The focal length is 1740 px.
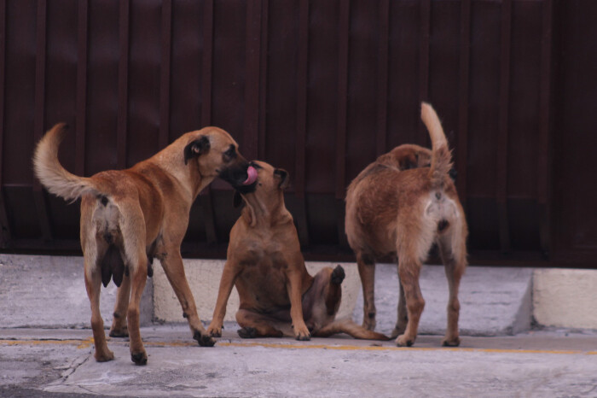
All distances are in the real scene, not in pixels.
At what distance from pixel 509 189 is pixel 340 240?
2.00m

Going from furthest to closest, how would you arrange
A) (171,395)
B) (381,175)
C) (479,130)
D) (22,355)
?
(479,130), (381,175), (22,355), (171,395)

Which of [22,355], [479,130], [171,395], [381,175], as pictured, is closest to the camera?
[171,395]

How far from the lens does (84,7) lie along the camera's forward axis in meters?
19.3

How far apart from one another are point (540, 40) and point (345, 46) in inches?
83.3

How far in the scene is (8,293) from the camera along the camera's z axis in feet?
59.0

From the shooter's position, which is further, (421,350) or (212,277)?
(212,277)

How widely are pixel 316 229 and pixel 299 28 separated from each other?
2.27 m

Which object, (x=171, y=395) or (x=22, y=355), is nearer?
(x=171, y=395)

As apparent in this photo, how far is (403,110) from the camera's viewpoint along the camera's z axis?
19187 millimetres

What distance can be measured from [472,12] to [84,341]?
7090 millimetres

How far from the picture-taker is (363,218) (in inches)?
612

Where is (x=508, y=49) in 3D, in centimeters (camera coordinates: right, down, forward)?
(227, -162, 1880)

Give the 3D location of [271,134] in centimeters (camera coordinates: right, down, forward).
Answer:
(-30, -72, 1937)

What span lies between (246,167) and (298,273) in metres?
1.10

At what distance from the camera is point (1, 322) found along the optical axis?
56.3 ft

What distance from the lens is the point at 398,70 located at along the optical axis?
63.1ft

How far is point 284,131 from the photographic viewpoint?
19.4 metres

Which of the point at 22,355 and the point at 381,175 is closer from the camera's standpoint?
the point at 22,355

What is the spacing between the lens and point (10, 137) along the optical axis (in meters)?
19.5

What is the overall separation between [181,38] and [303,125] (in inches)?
66.8

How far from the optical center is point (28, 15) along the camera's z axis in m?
19.5

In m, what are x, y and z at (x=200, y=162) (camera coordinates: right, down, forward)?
(-0.81, -0.30, 14.48)
